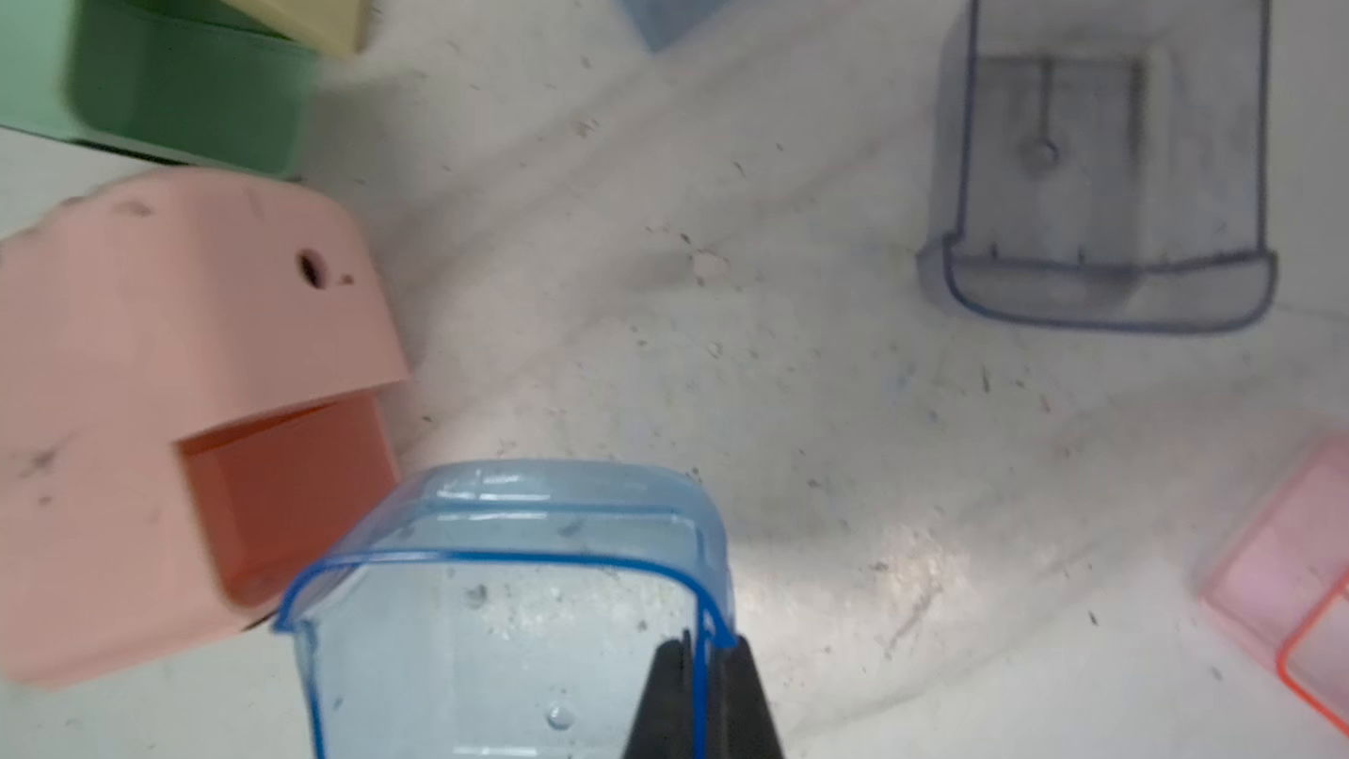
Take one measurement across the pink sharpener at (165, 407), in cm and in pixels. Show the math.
True size ≈ 7.5 cm
Edge pixels: (97, 190), (236, 633)
Size in pixels = √((236 - 97)² + (633 - 190)²) = 464 px
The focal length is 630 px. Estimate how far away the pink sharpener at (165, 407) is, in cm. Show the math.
Distance from the camera = focal length · true size / size in pixels = 630 · 7.5 / 464 = 10.2 cm
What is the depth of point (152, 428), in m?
0.107
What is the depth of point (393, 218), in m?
0.159
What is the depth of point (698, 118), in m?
0.150
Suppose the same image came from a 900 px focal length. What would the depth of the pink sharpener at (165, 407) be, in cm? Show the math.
Distance from the camera = focal length · true size / size in pixels = 900 · 7.5 / 464 = 14.5 cm
